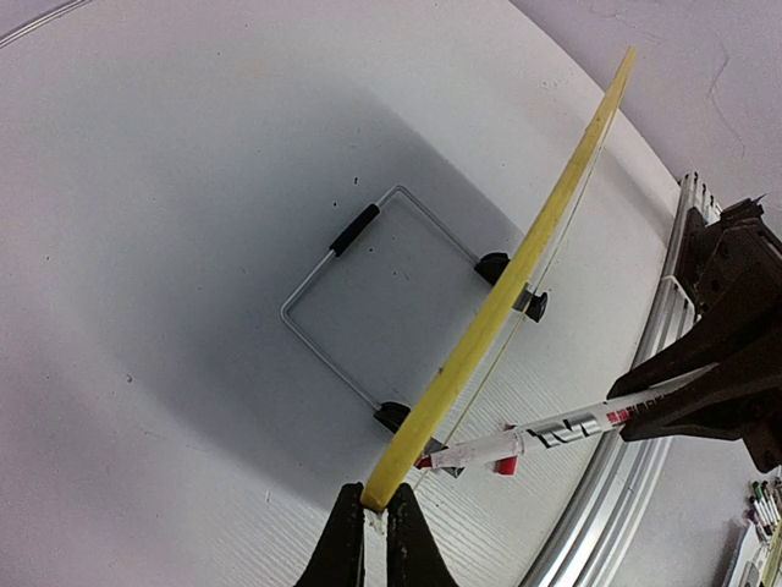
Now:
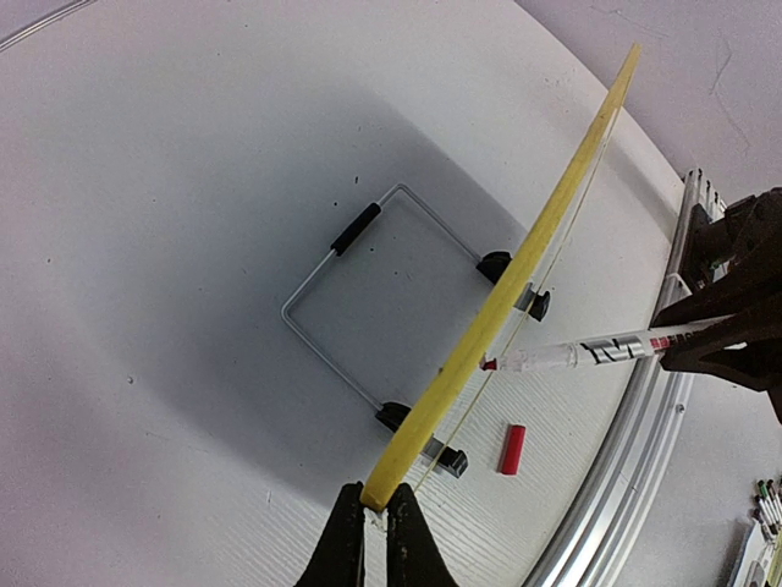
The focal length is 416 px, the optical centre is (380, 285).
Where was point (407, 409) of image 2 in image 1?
[406, 409]
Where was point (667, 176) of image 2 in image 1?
[664, 179]
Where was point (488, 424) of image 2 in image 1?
[485, 425]
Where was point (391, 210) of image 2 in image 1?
[390, 211]
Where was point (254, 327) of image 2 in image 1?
[253, 326]
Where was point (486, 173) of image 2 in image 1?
[484, 174]
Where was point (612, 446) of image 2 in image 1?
[608, 447]
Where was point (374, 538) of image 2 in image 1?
[373, 538]
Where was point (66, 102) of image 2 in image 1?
[65, 99]
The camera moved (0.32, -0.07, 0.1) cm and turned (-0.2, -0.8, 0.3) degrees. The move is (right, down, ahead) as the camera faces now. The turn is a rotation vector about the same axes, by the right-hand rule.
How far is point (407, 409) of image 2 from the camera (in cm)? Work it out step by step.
Match in image 1: (406, 409)
Lens distortion: small
With the camera's turn undone = (406, 409) rotated by (0.2, 0.8, -0.3) degrees = (412, 407)
Disparity in x = 412 - 407 = 5 px, too small to triangulate
Estimated depth ~ 28.6 cm
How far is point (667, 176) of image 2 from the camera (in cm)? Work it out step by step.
Match in image 1: (664, 179)
Lens distortion: too large to triangulate
Estimated depth ~ 57.1 cm
